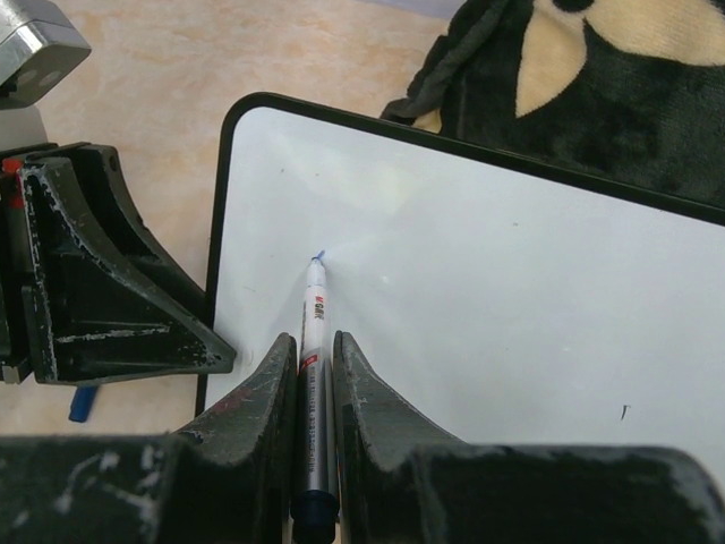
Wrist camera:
(1) Which is farther away in this picture, the spot at (184, 158) or the spot at (623, 380)?
Solution: spot at (184, 158)
(2) The spot at (651, 410) — depth, in centimeters? Leave out the unit.
Solution: 19.6
(3) What's the distance from my viewpoint to the spot at (57, 322), in centimeters? Leave out the unit.
Solution: 20.6
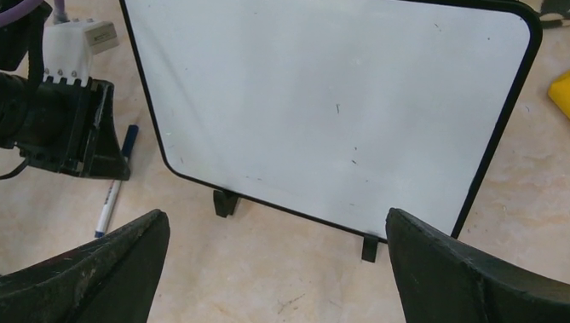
(4) Which is farther away in this picture, the spot at (263, 205) or the spot at (395, 120)?
Solution: spot at (263, 205)
(5) The spot at (160, 291) — depth, in centimeters? Leave out the unit.
Solution: 39.1
(6) What's the distance from my viewpoint to the spot at (286, 47), in centimeters? Leave out the unit.
Solution: 25.9
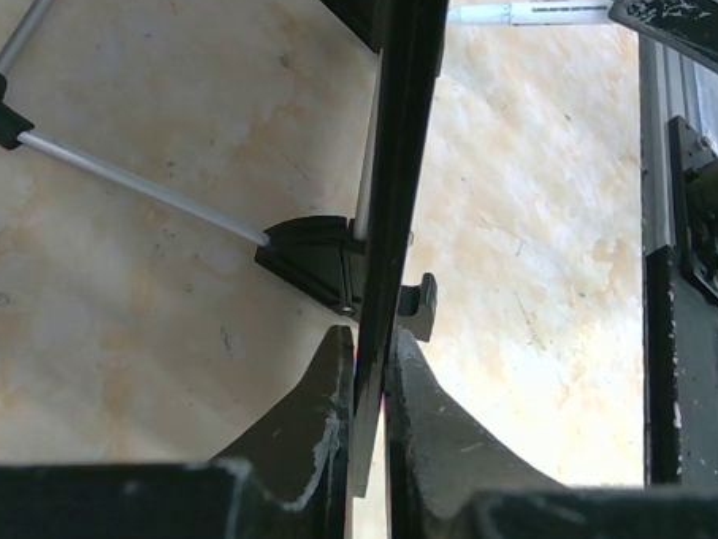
(7) Which is farther away in this picture, the spot at (550, 168) or the spot at (240, 108)?
Solution: spot at (550, 168)
(8) The spot at (29, 387) — depth, in centimeters? Leave out the unit.
Solution: 18.2
(9) What's the distance from my viewpoint to the spot at (106, 213), in centimeters? Leave out the unit.
Solution: 21.7
